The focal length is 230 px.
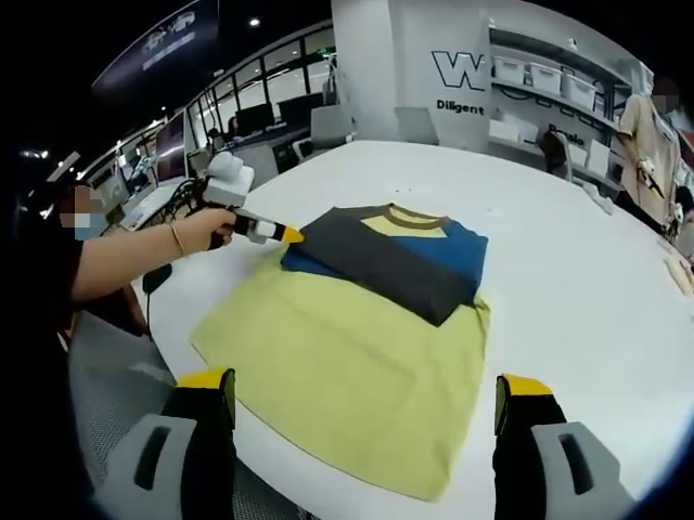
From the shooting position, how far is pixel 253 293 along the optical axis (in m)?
0.327

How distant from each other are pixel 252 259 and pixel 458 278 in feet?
1.160

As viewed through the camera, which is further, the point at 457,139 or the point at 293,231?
the point at 457,139

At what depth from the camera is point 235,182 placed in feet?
0.884

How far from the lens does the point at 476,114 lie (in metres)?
1.789

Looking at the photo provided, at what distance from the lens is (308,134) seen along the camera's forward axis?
6.778 feet

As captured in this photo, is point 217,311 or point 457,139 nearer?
point 217,311

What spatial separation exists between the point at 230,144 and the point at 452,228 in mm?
2878

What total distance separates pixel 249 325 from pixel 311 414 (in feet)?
0.500

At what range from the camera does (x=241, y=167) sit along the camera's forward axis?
0.269 metres

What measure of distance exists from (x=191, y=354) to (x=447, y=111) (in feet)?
9.173

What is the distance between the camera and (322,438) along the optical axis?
6.93 inches

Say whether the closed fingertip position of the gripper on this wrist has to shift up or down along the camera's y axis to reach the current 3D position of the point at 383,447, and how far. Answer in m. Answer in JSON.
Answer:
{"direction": "down", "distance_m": 0.109}

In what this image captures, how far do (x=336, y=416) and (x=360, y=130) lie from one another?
2693 millimetres

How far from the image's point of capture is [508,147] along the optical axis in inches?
66.11

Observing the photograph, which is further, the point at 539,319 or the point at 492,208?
the point at 492,208

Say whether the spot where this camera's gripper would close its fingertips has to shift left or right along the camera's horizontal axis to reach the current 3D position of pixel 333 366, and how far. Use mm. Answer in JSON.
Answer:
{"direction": "left", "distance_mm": 41}

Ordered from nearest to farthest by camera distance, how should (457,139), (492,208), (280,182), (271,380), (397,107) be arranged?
(271,380)
(492,208)
(280,182)
(397,107)
(457,139)

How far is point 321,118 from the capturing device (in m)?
1.937

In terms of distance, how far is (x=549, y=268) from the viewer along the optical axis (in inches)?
11.92

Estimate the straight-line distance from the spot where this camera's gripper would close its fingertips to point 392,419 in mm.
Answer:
107

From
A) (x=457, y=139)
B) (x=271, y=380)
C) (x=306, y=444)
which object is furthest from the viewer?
(x=457, y=139)

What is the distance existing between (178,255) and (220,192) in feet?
0.340

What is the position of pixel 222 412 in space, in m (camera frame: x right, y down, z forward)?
(-0.054, 0.055, 0.065)

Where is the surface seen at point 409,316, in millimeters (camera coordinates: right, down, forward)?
(60, 56, 273)

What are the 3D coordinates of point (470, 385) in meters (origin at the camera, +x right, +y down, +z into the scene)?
(0.115, 0.120, 0.200)

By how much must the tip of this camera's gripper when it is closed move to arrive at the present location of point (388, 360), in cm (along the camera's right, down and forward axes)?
(1.9, 4.1, 10.7)
